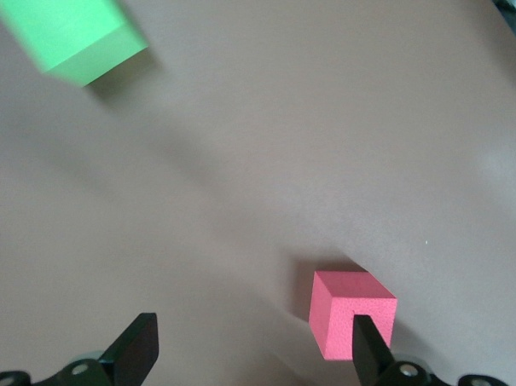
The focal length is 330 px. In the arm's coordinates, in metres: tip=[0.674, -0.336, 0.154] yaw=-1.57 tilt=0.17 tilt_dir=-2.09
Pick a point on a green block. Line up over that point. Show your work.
Green block: at (77, 40)
Spot straight below the gripper: (239, 244)
Offset right in the image: about -0.104 m
Offset up in the image: about 0.165 m
Image right, in the arm's axes = (cos(yaw), sin(yaw)) = (cos(-1.57), sin(-1.57)) = (0.001, -1.000)
Image up, in the arm's axes = (-sin(yaw), cos(yaw)) = (1.000, 0.001)
Move = offset right * image right + offset up * image up = -0.104 * (0.001, -1.000) + 0.165 * (1.000, 0.001) = (0.165, 0.104) m
New position = tip + move = (0.674, -0.336) + (0.165, 0.104) = (0.839, -0.232) m
Distance to move = sqrt(0.165^2 + 0.104^2) = 0.195 m
Lined up already (within 0.02 m)? 0.195 >= 0.02, so no
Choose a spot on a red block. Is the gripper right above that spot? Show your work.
Red block: at (344, 294)
Spot straight below the gripper: (239, 244)
Offset right in the image: about 0.087 m
Offset up in the image: about -0.035 m
Image right, in the arm's axes = (cos(yaw), sin(yaw)) = (cos(-1.57), sin(-1.57)) = (0.001, -1.000)
Image up, in the arm's axes = (-sin(yaw), cos(yaw)) = (1.000, 0.001)
Move = offset right * image right + offset up * image up = 0.087 * (0.001, -1.000) + (-0.035) * (1.000, 0.001) = (-0.035, -0.087) m
New position = tip + move = (0.674, -0.336) + (-0.035, -0.087) = (0.639, -0.423) m
Distance to move = sqrt((-0.035)^2 + (-0.087)^2) = 0.094 m
Lined up (within 0.02 m)? 0.094 >= 0.02, so no
